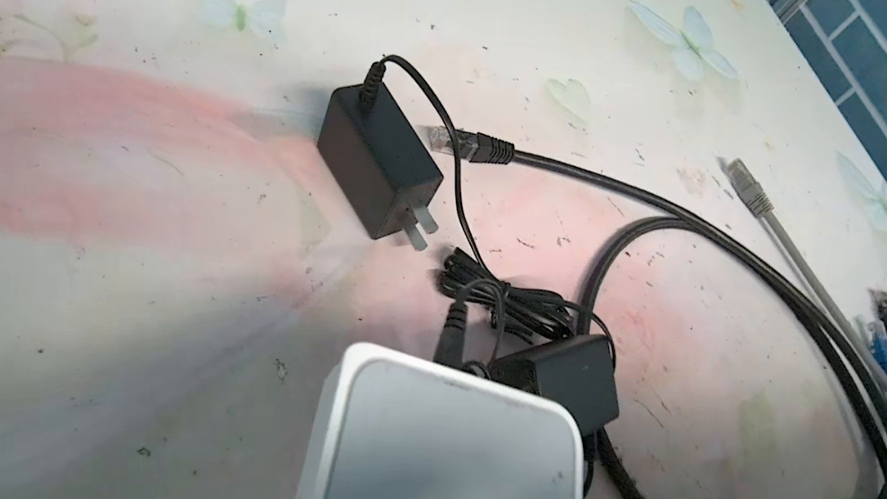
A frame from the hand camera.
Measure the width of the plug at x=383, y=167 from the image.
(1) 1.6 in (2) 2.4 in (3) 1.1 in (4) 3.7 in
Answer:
1
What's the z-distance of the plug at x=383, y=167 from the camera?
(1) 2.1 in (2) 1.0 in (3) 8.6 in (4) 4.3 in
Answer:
3
